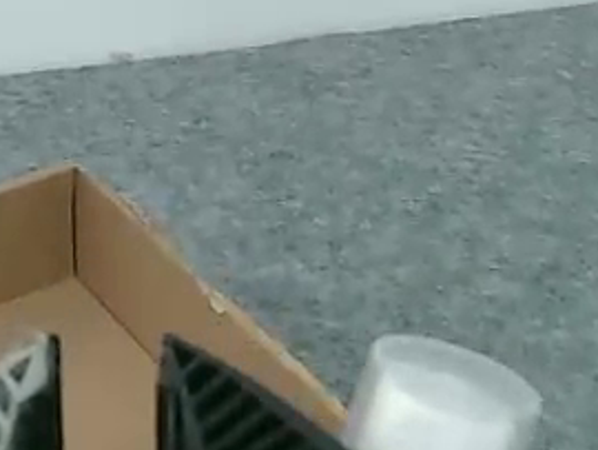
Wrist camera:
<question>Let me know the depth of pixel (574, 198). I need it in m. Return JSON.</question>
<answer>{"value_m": 0.557}</answer>
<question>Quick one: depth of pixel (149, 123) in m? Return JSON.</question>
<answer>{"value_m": 0.560}</answer>
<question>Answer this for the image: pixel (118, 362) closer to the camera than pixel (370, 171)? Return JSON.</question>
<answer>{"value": true}</answer>
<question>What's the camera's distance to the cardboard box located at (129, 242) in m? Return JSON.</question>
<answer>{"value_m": 0.421}</answer>
